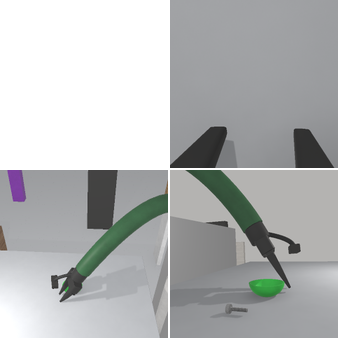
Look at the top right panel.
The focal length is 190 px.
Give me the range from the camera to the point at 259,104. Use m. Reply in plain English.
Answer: Seen from the camera, the point at 259,104 lies at a depth of 0.107 m.
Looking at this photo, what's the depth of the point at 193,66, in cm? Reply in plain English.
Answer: The point at 193,66 has a depth from the camera of 10.8 cm.
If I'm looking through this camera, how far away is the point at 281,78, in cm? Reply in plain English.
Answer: The estimated depth of the point at 281,78 from the camera is 10.8 cm.
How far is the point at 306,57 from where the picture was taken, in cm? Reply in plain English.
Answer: The estimated depth of the point at 306,57 from the camera is 10.9 cm.
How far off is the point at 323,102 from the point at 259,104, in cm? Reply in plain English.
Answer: The distance from the point at 259,104 to the point at 323,102 is 3.6 cm.
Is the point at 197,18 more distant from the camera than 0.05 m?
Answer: yes
